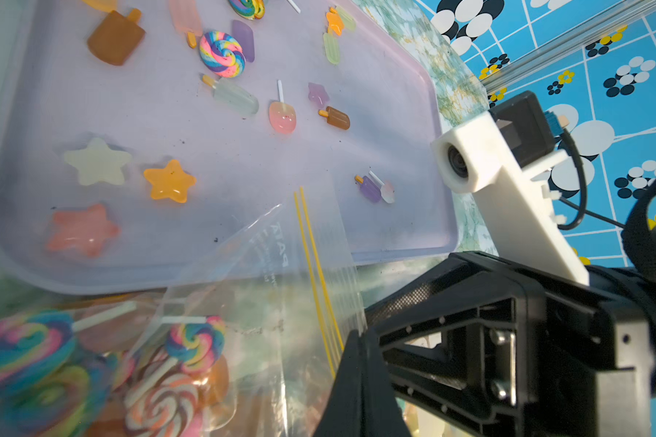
Say whether the tray near (145,105) is less than 32 cm from the pincer tips. Yep
